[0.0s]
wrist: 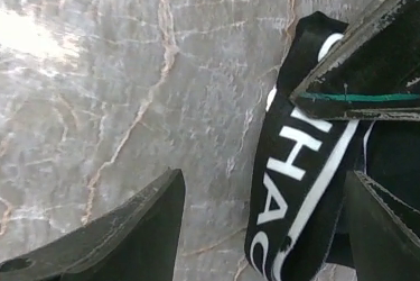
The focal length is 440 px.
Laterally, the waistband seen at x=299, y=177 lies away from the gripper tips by 1.3 centimeters to the right.
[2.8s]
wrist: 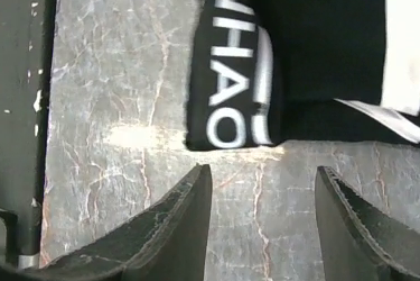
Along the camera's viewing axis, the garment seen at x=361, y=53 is 20.9 centimeters out.
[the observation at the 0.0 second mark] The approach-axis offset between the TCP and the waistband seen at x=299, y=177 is 1.0 centimeters.
